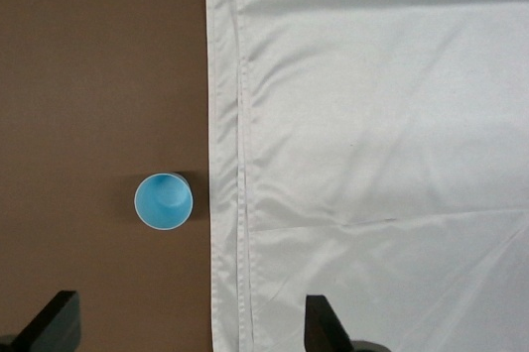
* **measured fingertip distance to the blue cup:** 43.3 centimeters
